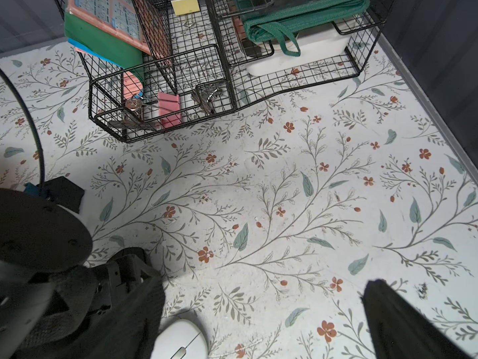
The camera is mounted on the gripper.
1. What distance along the pointing axis separates the jaws from the white mouse?
0.066m in the pointing direction.
2. side-to-side offset of the white mouse from fingertips
Best guess: 0.091m left.
